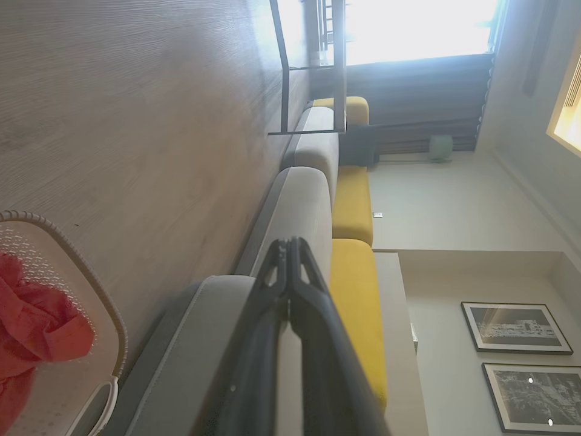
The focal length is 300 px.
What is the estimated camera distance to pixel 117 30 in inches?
24.68

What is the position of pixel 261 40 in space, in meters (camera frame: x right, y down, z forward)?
(-0.165, -1.006, 1.635)

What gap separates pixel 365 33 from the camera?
10.994ft

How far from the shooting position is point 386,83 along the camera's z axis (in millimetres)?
3597

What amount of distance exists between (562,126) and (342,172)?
74.61 inches

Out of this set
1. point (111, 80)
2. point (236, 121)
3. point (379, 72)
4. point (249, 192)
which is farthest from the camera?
point (379, 72)

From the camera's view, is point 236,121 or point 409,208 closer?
point 236,121

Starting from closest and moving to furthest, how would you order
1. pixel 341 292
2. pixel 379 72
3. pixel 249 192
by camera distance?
pixel 249 192 < pixel 341 292 < pixel 379 72

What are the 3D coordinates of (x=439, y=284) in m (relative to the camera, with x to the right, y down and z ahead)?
(1.359, 0.609, 2.687)

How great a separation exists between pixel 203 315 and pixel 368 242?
177.5 cm

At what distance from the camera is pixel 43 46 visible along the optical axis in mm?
469

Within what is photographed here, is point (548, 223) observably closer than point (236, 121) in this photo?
No

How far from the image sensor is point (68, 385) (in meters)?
0.415

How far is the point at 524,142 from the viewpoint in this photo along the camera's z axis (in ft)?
10.300

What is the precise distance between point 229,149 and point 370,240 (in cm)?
142.3

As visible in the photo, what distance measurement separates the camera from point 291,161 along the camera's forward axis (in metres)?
2.006

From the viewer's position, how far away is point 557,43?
2460 millimetres

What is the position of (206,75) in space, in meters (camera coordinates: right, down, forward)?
(-0.296, -0.500, 1.018)

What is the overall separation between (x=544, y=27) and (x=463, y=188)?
1.712 m

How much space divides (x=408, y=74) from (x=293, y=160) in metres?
2.464

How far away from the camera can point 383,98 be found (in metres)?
3.703

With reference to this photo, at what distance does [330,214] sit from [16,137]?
146.8 cm

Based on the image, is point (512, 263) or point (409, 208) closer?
point (512, 263)
